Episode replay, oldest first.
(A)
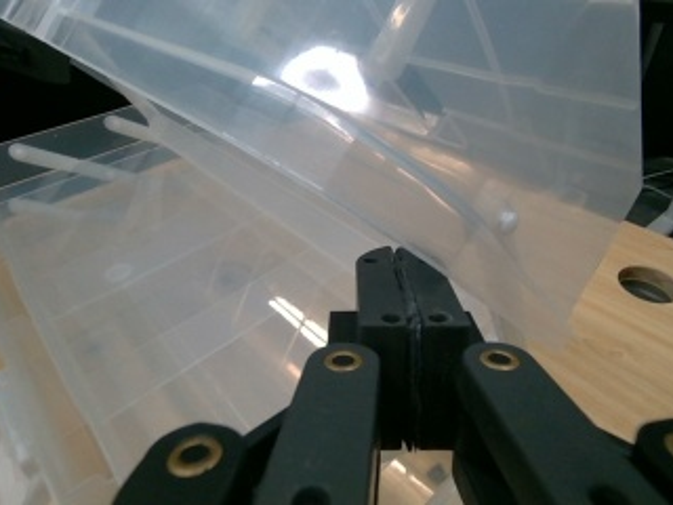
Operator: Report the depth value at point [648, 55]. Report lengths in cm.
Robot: About 164.6 cm
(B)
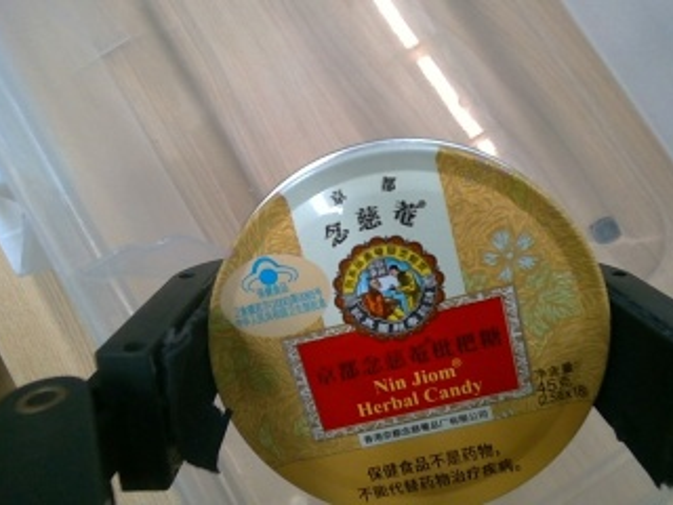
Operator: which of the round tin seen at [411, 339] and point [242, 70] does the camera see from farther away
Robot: Point [242, 70]
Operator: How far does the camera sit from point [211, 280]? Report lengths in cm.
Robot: About 8.5 cm
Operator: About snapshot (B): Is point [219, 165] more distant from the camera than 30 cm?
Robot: No
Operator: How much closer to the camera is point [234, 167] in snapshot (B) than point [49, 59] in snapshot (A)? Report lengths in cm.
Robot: 8.1 cm
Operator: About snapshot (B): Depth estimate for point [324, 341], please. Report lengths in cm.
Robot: About 6.9 cm
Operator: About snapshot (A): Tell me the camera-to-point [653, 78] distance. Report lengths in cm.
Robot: About 168.1 cm
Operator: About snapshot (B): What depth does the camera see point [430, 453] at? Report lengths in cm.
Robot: About 7.2 cm
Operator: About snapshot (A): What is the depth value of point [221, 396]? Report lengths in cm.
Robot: About 29.5 cm
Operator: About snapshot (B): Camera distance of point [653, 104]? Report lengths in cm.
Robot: About 19.4 cm
